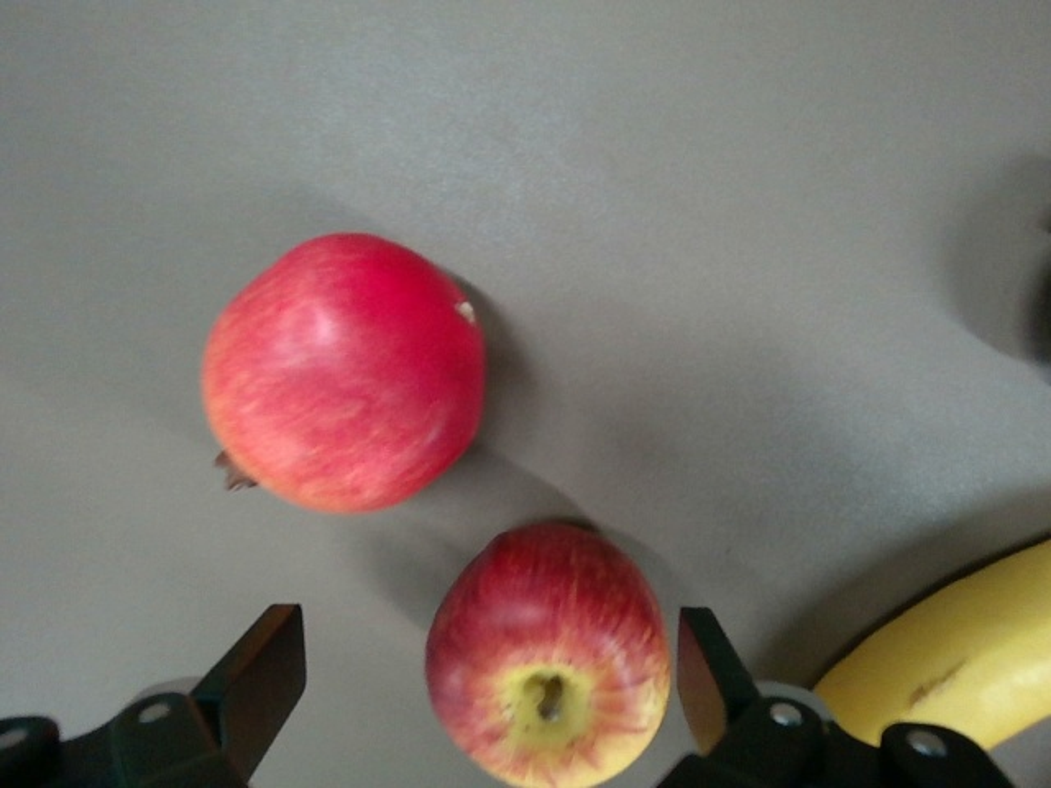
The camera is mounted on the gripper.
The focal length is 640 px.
Question: Along the viewing direction, how far away is the apple?
(A) 17.3cm
(B) 36.1cm
(C) 157.2cm
(D) 75.3cm
Answer: A

Question: Is the plain red fruit small enough across to fit a 4cm opening?
(A) No
(B) Yes
Answer: A

Question: Given the plain red fruit and the banana, return the one farther from the camera.
(A) the banana
(B) the plain red fruit
Answer: A

